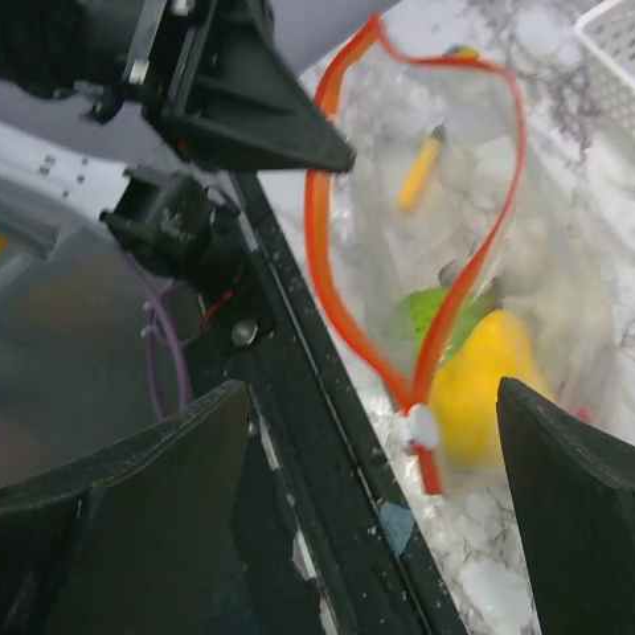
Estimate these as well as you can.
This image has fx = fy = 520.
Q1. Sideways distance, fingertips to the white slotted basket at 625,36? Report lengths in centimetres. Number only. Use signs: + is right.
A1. 21.1

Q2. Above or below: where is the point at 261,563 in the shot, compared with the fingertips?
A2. below

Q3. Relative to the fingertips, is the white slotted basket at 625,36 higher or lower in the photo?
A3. higher

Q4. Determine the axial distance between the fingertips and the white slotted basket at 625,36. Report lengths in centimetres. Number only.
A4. 39.2

